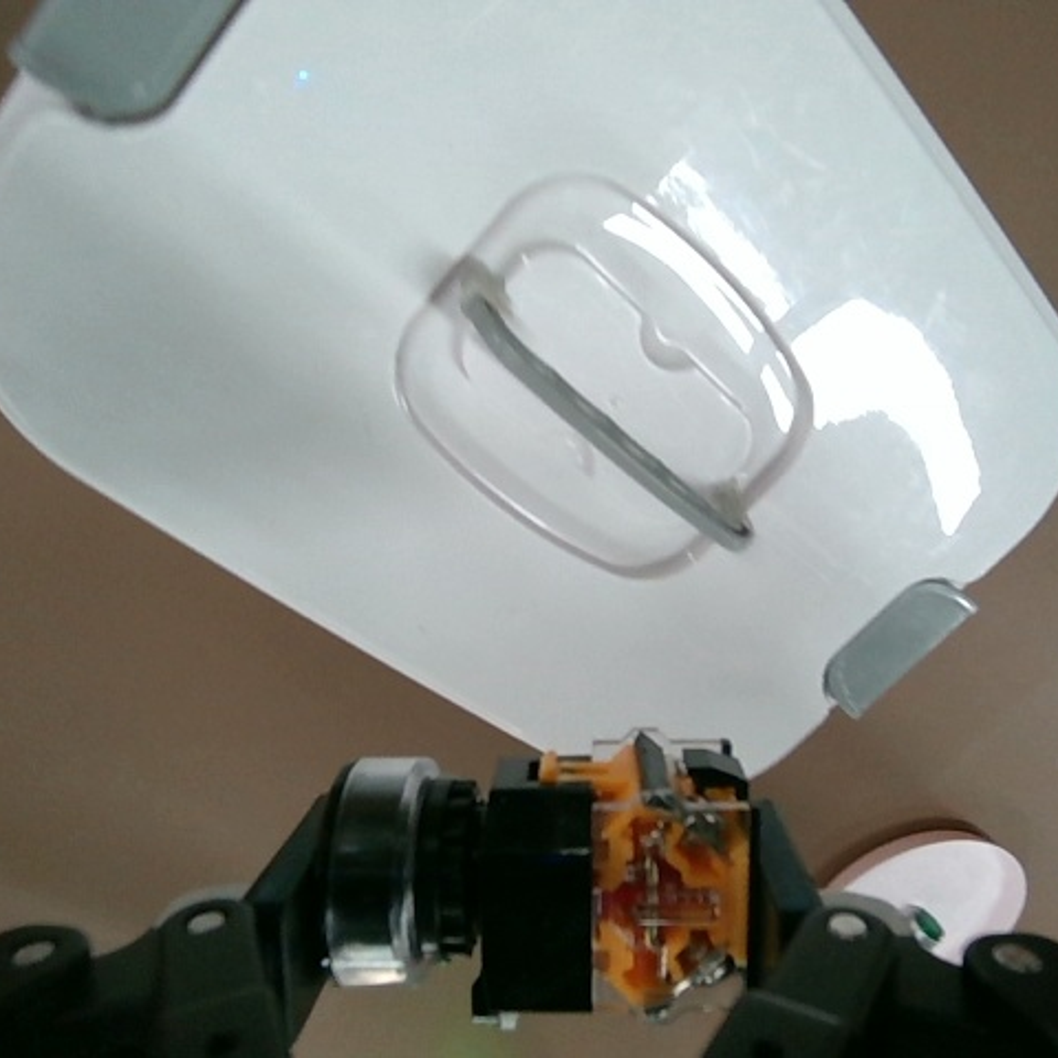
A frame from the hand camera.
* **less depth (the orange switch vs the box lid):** orange switch
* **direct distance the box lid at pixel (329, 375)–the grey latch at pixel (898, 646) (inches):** 9
